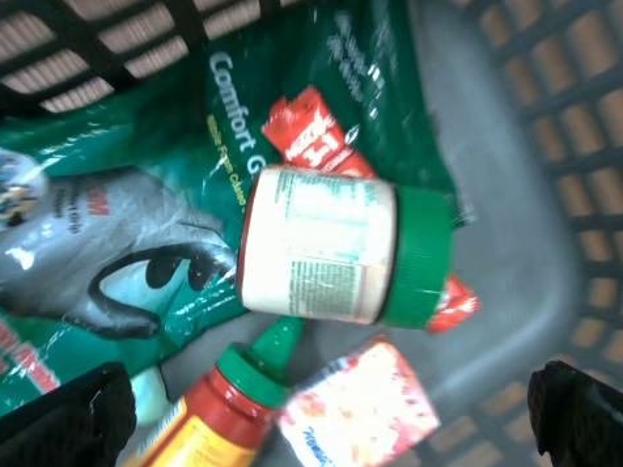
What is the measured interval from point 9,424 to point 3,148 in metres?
0.130

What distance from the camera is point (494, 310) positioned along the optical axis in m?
0.248

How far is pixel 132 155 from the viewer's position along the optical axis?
0.186m

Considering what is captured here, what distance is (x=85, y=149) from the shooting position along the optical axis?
0.174m

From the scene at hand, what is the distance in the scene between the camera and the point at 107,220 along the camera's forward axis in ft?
0.605

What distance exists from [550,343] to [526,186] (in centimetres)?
9.4

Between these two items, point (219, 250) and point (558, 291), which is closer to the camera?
point (219, 250)

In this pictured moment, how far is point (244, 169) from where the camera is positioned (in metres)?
0.214

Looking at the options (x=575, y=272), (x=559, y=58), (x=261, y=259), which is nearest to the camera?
(x=261, y=259)

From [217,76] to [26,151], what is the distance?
0.081 metres

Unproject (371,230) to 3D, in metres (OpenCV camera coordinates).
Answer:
(0.024, -0.001, 0.168)

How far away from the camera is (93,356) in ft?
0.658

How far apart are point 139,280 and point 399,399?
144mm

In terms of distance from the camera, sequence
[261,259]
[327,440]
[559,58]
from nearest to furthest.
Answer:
[261,259] → [559,58] → [327,440]

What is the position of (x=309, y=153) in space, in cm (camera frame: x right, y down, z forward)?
(-0.1, -4.0, 21.3)

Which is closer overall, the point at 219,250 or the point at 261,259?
the point at 261,259

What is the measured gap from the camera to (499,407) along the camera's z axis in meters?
0.226

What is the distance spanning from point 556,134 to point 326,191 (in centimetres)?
13.3

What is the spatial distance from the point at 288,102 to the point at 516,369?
197mm

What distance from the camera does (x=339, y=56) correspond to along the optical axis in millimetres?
209

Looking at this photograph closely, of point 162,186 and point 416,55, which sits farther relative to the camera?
point 416,55

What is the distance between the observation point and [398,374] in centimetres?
22.1

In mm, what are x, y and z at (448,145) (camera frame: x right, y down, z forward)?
(79, -50, 239)
